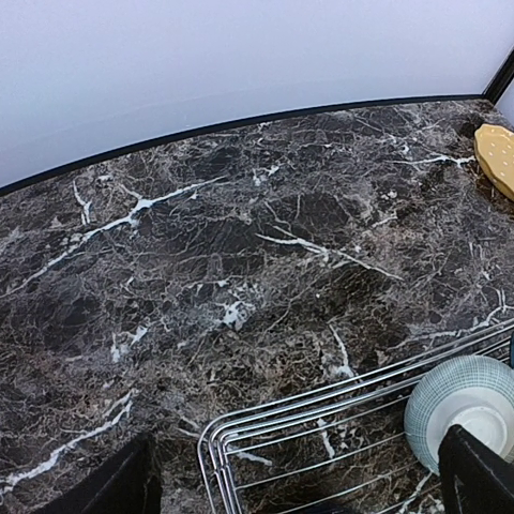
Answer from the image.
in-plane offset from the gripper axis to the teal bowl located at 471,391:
12.8 cm to the right and 9.8 cm down
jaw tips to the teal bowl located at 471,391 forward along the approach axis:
11.5 cm
